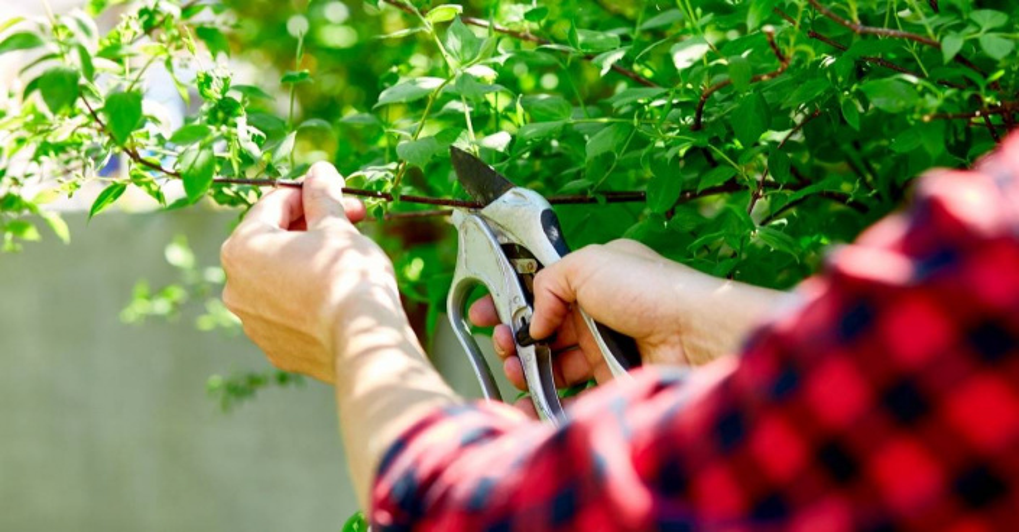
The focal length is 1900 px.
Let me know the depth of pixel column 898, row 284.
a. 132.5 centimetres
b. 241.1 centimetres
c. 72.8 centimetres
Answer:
c. 72.8 centimetres
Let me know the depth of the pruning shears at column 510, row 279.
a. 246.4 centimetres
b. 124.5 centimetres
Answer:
b. 124.5 centimetres
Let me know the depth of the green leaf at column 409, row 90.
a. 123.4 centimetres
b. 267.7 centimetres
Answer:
a. 123.4 centimetres
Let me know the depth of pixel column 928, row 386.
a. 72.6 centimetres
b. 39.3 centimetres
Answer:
a. 72.6 centimetres
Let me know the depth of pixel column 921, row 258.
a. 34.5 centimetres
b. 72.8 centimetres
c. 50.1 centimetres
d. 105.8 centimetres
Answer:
b. 72.8 centimetres
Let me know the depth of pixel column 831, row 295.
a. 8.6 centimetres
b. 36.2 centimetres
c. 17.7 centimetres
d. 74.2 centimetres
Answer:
d. 74.2 centimetres
